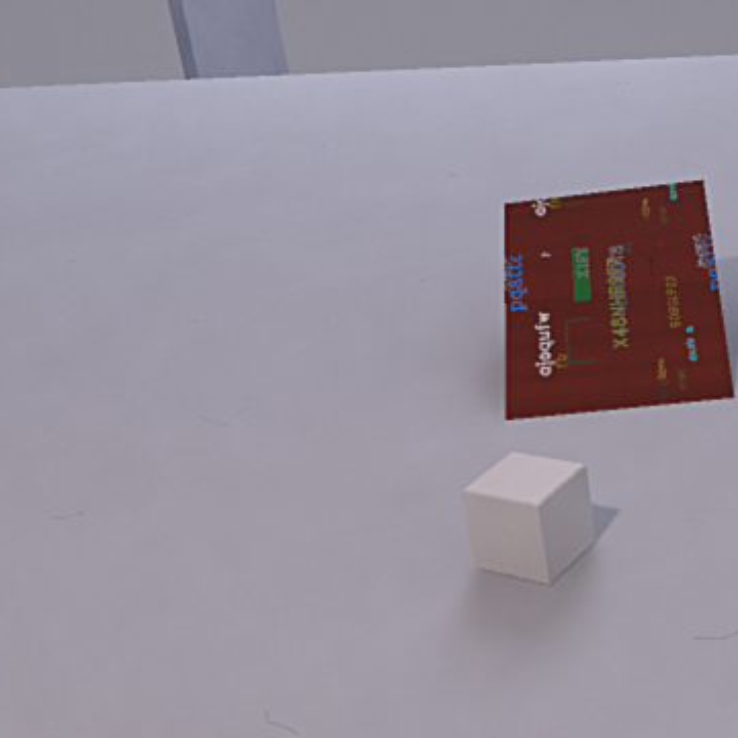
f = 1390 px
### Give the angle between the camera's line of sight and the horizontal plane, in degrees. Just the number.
21

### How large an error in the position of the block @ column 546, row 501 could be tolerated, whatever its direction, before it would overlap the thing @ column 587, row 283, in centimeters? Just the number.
6.3

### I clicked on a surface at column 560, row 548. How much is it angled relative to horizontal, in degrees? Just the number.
90

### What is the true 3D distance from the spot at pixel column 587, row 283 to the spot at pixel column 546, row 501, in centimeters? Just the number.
13.3

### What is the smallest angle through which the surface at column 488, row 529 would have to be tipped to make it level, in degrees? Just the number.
90

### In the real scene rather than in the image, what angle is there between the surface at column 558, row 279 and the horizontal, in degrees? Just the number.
27

